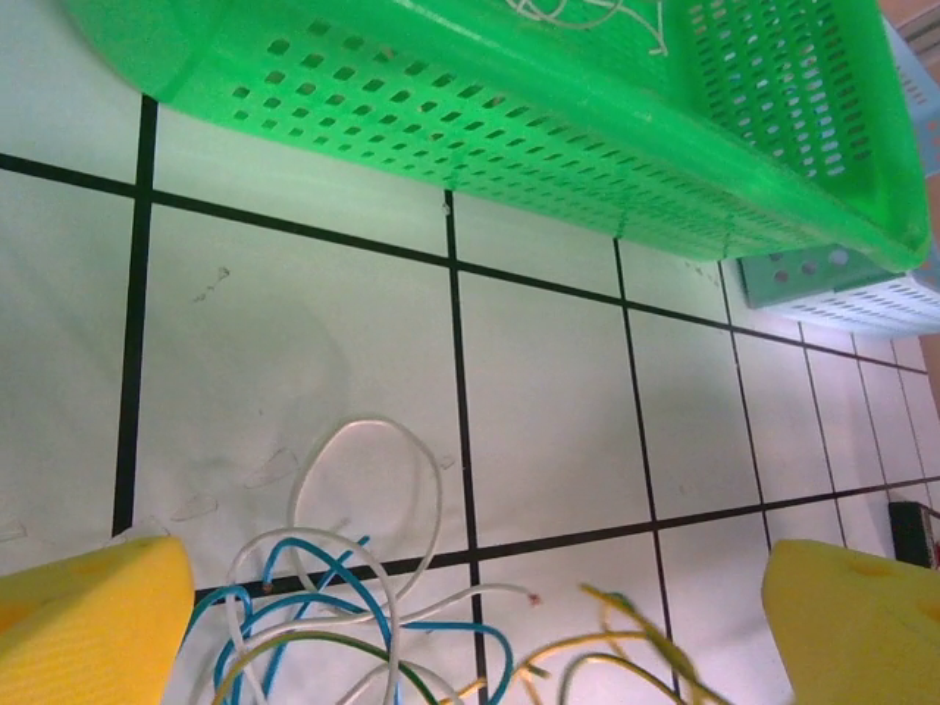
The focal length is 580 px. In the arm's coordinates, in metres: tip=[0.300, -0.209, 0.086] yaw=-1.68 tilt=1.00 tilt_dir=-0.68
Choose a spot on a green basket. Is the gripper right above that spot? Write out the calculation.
Green basket: at (485, 132)
Going straight down, the gripper lands at: (285, 559)
Error right in the image: about 0.018 m
Error up in the image: about 0.106 m
Image right, in the arm's axes = (cos(yaw), sin(yaw)) = (cos(-1.68), sin(-1.68)) = (-0.109, -0.994)
Image up, in the arm's axes = (-sin(yaw), cos(yaw)) = (0.994, -0.109)
Move = error right * image right + error up * image up = 0.018 * (-0.109, -0.994) + 0.106 * (0.994, -0.109) = (0.103, -0.029) m
Target = tip + move = (0.300, -0.209) + (0.103, -0.029) = (0.403, -0.238) m
Length of the move = sqrt(0.103^2 + (-0.029)^2) = 0.107 m
Lined up (within 0.02 m)? 0.107 >= 0.02, so no
